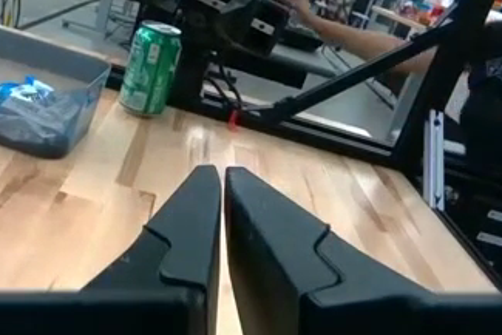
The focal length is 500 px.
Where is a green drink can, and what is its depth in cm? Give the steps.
Location: (149, 70)
Edge pixels: (140, 115), (162, 23)
Span in pixels = √((162 - 140)² + (115 - 23)²) = 95 px
Physical span ≈ 12.6 cm
Depth = focal length × physical span / span in pixels = 500 × 12.6 / 95 = 66.3 cm
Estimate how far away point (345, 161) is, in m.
0.743
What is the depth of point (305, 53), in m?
1.121
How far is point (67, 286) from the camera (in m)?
0.346
